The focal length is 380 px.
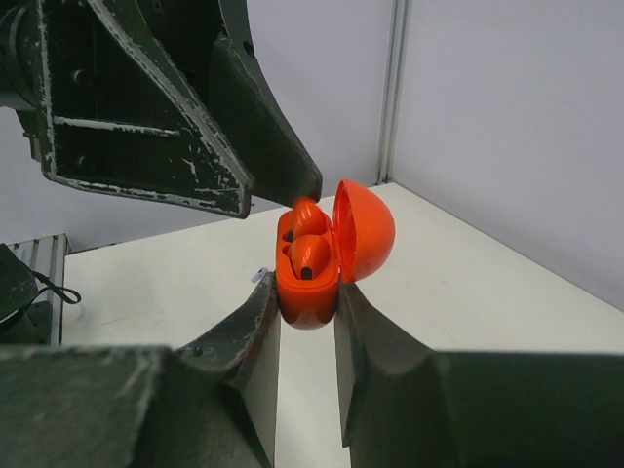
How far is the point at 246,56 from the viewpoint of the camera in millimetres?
172

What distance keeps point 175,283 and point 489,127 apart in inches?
23.86

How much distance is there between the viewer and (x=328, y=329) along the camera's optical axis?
50.1cm

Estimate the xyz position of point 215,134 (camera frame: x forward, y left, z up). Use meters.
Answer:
(0.123, 0.032, 0.033)

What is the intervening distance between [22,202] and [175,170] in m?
0.693

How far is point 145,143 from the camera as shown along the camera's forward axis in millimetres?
133

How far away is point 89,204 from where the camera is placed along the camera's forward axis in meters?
0.702

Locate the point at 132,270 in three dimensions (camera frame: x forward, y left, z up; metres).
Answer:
(0.606, 0.291, -0.054)

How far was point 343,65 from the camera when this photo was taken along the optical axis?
80.7 centimetres

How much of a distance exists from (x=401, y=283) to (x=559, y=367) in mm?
567

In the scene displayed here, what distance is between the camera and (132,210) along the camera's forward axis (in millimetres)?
745

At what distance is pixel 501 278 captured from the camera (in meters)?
0.599

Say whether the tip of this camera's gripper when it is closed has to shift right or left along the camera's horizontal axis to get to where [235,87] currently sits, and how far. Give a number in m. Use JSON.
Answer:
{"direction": "left", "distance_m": 0.033}

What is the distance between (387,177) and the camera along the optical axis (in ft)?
3.238

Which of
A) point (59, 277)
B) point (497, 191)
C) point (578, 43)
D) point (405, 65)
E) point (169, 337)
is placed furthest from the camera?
point (405, 65)

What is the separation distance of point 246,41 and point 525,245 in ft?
2.156

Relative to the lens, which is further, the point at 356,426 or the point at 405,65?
the point at 405,65

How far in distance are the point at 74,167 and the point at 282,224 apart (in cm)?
8.1

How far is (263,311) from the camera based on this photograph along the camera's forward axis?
103 millimetres

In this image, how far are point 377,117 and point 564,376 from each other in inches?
36.92

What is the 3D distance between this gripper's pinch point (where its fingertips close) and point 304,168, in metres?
0.046

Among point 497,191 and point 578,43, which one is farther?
point 497,191

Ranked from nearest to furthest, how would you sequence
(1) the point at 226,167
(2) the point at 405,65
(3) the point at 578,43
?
(1) the point at 226,167 < (3) the point at 578,43 < (2) the point at 405,65

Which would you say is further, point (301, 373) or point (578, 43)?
point (578, 43)

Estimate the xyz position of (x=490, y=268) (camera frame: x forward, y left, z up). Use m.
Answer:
(0.622, -0.292, -0.053)

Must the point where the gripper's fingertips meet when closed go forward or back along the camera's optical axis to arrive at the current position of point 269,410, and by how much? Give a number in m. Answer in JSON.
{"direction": "back", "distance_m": 0.049}

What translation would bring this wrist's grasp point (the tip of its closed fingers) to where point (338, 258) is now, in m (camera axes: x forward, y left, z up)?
(-0.023, -0.010, 0.010)
